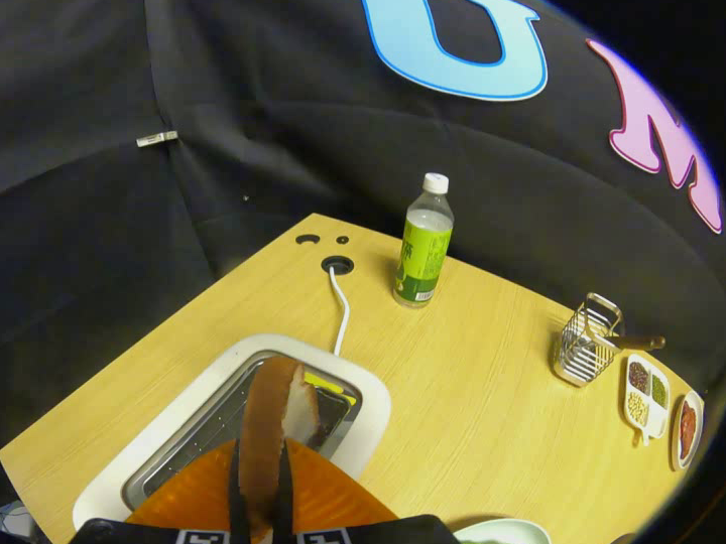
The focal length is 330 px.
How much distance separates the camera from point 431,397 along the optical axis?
0.375 m

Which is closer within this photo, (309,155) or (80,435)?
(80,435)

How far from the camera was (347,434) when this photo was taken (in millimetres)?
164

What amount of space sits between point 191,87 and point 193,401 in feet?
2.642

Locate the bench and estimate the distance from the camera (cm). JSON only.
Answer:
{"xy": [469, 413], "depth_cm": 35.9}

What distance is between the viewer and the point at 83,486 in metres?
0.186

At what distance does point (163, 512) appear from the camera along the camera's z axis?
56 millimetres

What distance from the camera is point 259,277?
54.7 cm

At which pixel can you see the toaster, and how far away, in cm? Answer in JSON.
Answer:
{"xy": [368, 398], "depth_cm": 18.5}

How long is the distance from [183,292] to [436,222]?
773mm

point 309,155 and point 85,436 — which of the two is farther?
point 309,155

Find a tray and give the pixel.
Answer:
(533, 533)

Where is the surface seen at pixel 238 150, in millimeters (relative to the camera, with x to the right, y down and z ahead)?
(-279, -352, 723)

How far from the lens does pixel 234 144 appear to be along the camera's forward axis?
71.4 cm

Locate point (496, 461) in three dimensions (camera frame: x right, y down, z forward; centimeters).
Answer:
(17.5, 23.2, 30.1)

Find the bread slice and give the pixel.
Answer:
(272,422)

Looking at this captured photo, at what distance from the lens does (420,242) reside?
1.460 ft

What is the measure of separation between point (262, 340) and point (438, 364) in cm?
28.2

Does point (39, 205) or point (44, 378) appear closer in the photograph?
point (39, 205)

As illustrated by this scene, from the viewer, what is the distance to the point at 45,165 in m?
0.415

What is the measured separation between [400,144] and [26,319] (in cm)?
91.6
